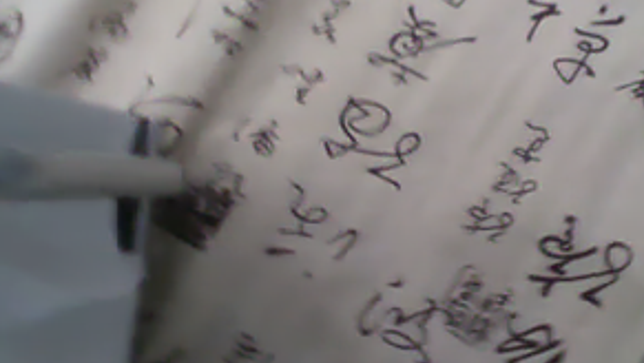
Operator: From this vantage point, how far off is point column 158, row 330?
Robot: 475 millimetres
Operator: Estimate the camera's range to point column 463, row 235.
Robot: 454 millimetres
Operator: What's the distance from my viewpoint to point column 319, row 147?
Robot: 465 millimetres
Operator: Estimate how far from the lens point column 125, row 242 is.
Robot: 411 millimetres
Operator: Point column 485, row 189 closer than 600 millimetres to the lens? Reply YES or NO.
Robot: YES
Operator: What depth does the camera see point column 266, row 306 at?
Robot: 468 millimetres
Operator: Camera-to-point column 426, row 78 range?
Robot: 458 millimetres
